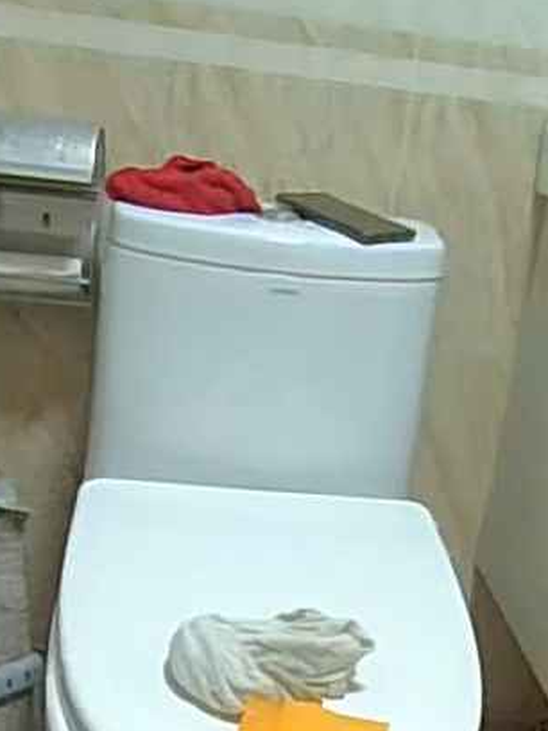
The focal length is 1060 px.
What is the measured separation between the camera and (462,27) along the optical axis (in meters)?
1.174

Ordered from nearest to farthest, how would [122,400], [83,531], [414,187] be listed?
[83,531] → [122,400] → [414,187]

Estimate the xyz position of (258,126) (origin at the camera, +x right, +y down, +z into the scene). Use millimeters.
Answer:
(-16, -264, 1203)

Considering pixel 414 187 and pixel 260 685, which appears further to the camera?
pixel 414 187

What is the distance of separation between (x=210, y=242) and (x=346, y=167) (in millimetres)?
232

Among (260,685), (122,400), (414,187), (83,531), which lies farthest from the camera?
(414,187)

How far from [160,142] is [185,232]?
0.173m

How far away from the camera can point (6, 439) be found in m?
1.285

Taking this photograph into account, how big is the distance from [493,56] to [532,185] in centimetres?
14.9

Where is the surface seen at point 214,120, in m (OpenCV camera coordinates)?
(-0.065, -0.267, 1.195)

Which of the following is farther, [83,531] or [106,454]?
[106,454]

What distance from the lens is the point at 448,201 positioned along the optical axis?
48.58 inches

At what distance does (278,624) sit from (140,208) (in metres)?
0.463

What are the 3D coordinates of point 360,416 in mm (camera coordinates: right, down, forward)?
(93, 55, 1126)

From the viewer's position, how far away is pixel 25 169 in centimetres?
107.1

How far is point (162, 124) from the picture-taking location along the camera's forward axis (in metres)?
1.188

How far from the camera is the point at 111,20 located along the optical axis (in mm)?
1160

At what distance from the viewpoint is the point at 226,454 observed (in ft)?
3.721

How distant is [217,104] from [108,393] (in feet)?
1.123

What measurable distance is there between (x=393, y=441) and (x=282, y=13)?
472 millimetres

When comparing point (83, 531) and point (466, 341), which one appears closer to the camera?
point (83, 531)

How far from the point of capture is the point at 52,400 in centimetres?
130.0

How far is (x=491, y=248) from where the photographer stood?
4.100 feet
